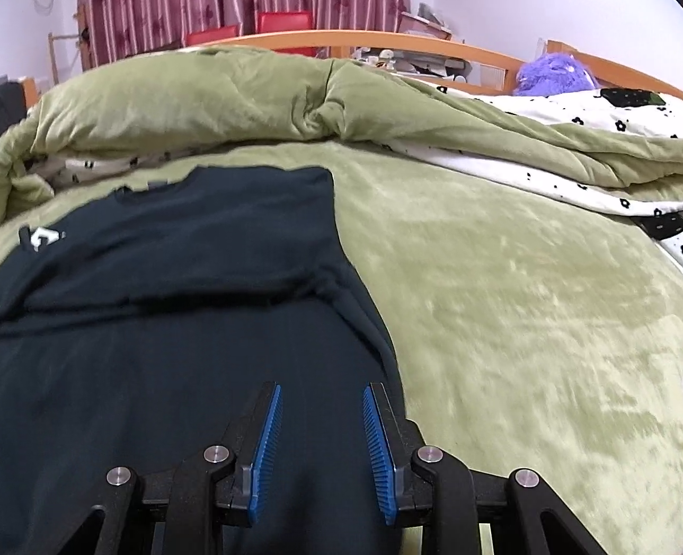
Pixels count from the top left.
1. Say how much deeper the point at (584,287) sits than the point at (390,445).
21.6 centimetres.
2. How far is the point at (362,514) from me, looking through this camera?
13.6 centimetres.
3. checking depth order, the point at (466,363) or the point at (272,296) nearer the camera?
The point at (466,363).
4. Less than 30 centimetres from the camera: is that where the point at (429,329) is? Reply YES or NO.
YES.
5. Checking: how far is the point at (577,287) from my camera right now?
29.6 centimetres.
